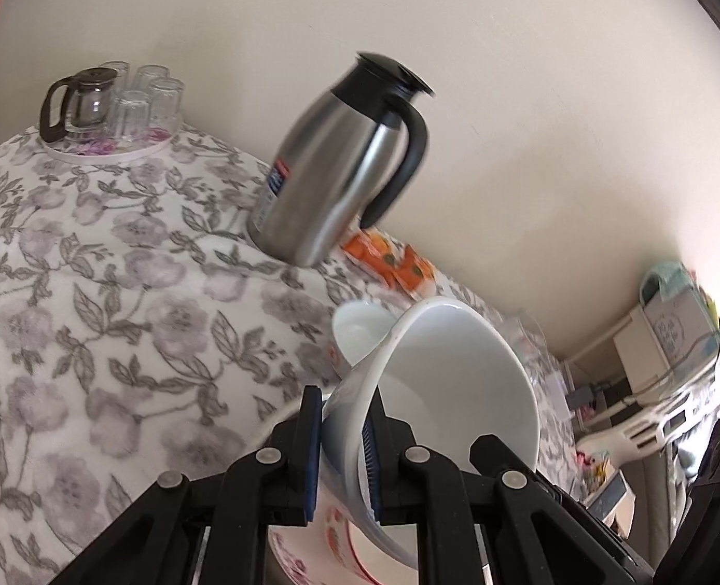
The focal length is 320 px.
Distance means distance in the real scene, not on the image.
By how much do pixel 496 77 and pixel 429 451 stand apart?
0.543 meters

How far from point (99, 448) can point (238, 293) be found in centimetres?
21.0

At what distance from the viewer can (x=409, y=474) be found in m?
0.070

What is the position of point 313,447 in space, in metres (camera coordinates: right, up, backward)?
(-0.012, -0.043, -0.080)

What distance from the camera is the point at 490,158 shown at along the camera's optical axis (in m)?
0.489

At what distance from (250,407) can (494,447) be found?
0.211m

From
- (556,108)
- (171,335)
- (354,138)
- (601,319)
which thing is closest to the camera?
(171,335)

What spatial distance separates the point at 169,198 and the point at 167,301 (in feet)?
0.552

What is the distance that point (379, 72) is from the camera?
25.5 centimetres

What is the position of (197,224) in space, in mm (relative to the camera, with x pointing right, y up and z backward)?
(-200, 87, -353)

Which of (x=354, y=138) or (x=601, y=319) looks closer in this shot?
(x=354, y=138)

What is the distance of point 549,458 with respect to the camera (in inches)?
17.95

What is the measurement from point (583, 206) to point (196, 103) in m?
0.766

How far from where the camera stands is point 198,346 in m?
0.268

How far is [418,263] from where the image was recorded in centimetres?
49.1

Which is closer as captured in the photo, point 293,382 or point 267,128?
point 293,382

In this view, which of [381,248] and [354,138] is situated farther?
[381,248]

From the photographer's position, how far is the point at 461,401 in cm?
16.0

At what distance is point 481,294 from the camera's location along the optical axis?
2.213 feet

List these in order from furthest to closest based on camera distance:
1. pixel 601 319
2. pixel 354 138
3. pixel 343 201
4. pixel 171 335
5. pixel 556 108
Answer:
pixel 601 319
pixel 556 108
pixel 343 201
pixel 354 138
pixel 171 335

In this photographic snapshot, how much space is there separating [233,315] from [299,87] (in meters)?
0.393

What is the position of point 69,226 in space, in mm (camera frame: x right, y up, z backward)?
(-325, 84, -243)

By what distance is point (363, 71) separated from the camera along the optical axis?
25.9cm
